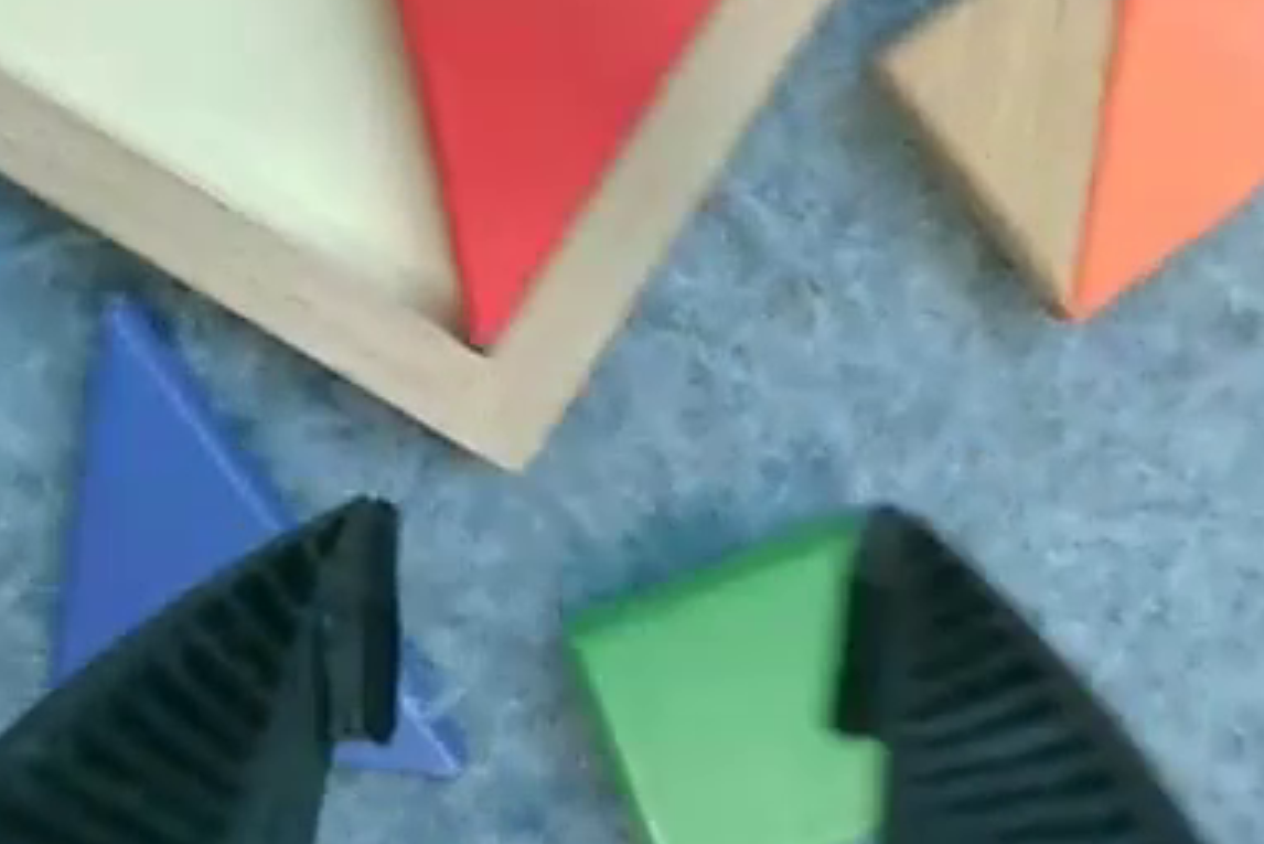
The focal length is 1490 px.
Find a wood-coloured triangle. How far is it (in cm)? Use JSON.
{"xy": [997, 74], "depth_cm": 15.7}
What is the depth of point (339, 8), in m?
0.16
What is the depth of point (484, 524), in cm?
17.0
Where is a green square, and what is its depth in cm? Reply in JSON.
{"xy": [709, 670], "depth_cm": 16.3}
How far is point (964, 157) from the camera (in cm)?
15.8
